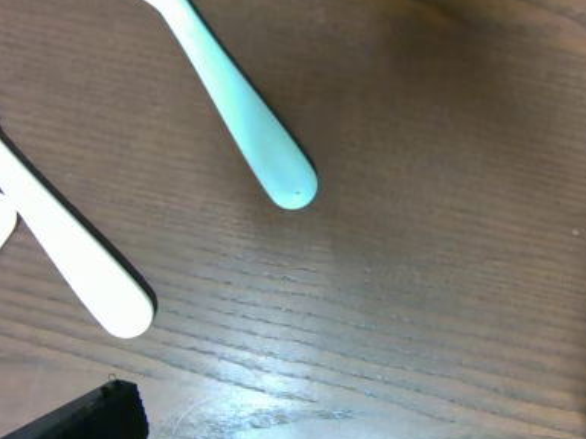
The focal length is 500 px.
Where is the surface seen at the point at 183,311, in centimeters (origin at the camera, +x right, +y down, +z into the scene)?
(-4.7, 4.1, 22.9)

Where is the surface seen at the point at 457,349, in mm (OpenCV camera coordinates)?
(76, 61, 220)

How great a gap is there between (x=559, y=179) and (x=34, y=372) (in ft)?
0.828

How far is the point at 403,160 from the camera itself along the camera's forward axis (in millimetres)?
222

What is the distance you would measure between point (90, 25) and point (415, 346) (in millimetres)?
202

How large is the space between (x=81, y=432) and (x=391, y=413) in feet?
0.557

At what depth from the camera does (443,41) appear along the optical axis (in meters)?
0.220

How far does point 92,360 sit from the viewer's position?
0.761ft

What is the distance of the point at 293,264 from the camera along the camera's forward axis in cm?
22.6

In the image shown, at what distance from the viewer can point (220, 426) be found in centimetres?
22.9

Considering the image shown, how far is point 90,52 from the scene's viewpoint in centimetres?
23.1

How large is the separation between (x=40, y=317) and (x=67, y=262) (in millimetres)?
28

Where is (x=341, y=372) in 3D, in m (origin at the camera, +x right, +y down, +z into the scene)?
(0.022, 0.070, 0.225)

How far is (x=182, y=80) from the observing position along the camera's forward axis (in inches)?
8.97

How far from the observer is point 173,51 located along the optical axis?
0.748 feet

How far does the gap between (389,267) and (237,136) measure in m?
0.089

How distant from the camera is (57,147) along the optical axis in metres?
0.232

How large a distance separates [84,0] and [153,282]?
0.411 ft
